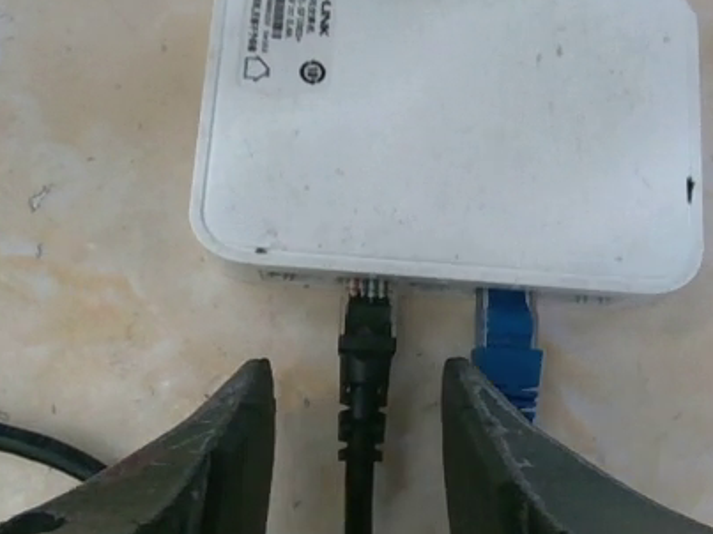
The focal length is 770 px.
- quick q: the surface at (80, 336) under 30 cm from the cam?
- Yes.
